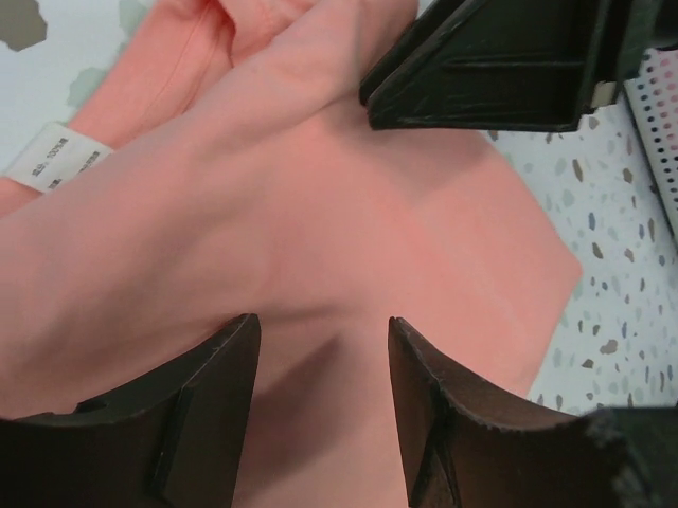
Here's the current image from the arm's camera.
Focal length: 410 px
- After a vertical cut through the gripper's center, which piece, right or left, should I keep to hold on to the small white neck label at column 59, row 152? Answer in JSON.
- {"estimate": "left"}
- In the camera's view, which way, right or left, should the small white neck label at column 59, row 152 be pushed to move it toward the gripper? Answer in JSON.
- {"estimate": "right"}
